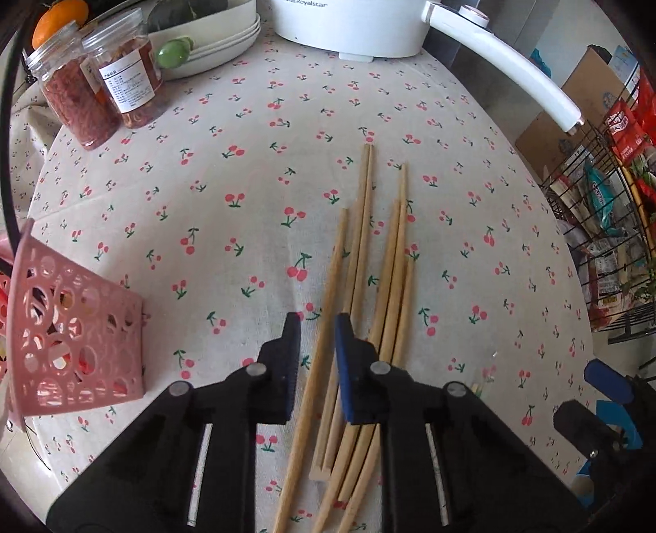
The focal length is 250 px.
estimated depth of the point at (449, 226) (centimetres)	16.6
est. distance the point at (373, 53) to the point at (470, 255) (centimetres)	24.9
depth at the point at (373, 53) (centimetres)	21.8
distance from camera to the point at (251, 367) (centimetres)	7.8
